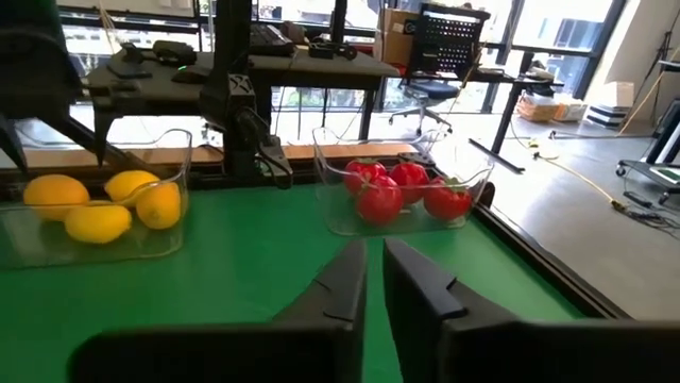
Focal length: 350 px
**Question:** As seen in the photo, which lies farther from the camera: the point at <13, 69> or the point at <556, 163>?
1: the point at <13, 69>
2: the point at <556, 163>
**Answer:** 2

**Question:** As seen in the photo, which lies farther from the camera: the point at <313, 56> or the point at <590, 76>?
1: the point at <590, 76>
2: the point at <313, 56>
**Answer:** 1

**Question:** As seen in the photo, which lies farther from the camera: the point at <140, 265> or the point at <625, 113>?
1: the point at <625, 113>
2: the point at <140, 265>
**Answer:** 1

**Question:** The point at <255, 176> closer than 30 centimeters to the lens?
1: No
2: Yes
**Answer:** 1

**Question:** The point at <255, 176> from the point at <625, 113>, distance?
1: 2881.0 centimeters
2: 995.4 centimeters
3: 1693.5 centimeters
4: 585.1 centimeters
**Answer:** 4

